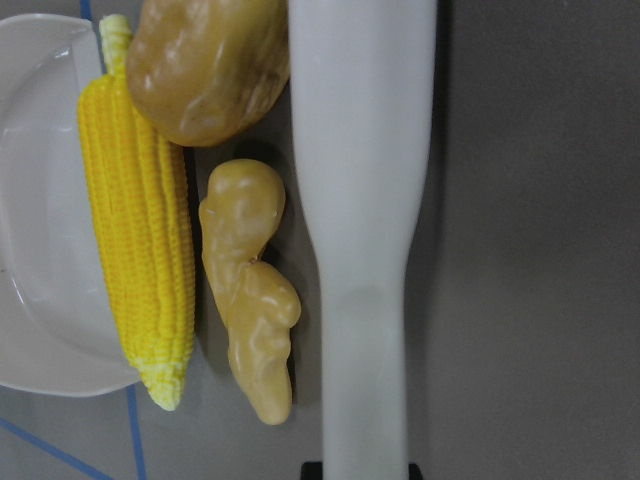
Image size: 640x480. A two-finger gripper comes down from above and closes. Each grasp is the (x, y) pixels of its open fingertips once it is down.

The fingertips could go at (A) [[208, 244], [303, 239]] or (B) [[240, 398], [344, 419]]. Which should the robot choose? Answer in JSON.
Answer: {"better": "A", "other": "off_balance"}

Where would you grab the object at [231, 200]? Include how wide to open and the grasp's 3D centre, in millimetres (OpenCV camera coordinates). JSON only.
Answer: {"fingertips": [[210, 296], [341, 303]], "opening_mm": 84, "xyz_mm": [-26, 31, 235]}

